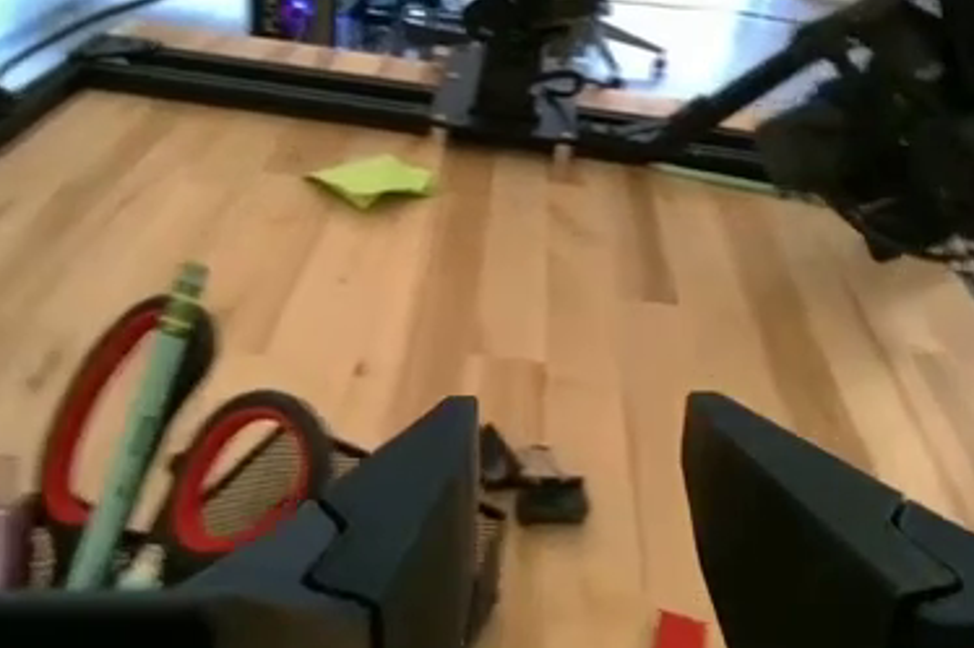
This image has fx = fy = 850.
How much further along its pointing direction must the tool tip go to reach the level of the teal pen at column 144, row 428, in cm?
9.5 cm
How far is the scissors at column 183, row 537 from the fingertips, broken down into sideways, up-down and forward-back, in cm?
left by 9.4 cm, down by 7.7 cm, forward by 8.3 cm
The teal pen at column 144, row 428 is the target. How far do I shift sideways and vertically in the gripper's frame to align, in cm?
left by 10.5 cm, down by 5.3 cm
